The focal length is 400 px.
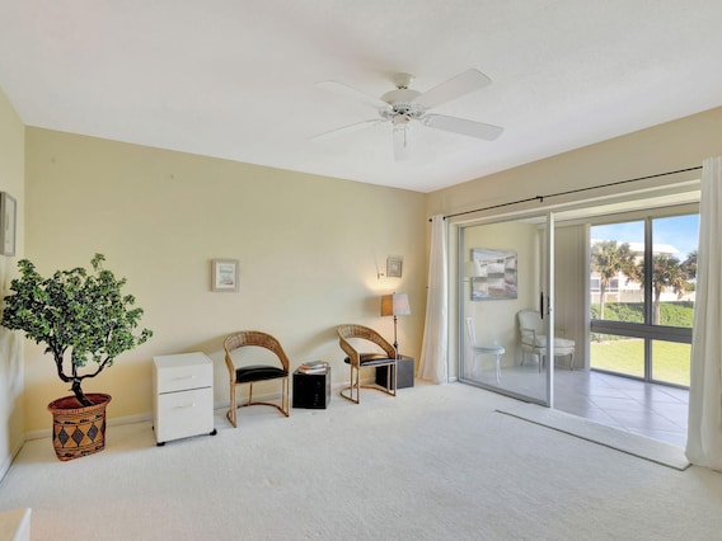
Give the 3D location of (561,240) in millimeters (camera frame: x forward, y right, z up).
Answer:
(6286, 3117, 467)

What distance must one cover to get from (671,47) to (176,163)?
4.07 metres

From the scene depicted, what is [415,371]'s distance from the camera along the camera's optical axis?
18.7ft

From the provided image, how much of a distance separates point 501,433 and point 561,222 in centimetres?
385

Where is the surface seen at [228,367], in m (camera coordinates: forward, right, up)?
(4.06, -1.36, -0.99)

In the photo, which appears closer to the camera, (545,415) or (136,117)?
(136,117)

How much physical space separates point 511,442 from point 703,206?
2404 mm

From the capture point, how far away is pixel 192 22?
6.77ft

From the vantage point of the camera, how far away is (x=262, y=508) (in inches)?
96.1

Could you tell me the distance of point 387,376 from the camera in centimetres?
507

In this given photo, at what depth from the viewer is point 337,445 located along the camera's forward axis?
338cm

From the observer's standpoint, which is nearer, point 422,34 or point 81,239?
point 422,34

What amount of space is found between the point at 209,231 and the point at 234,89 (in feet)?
6.13

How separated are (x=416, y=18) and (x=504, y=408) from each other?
3.83 m

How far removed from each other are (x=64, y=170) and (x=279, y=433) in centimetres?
306

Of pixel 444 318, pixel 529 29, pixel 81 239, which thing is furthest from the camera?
pixel 444 318

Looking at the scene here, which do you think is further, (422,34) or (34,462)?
(34,462)

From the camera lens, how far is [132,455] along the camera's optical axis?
3147 mm

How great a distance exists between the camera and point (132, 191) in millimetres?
3861

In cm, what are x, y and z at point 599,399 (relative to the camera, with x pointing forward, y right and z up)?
(475, 280, -152)

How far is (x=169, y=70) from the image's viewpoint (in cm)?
253

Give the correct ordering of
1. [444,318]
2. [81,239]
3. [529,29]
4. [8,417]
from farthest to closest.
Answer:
[444,318], [81,239], [8,417], [529,29]

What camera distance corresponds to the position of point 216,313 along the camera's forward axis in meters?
4.30
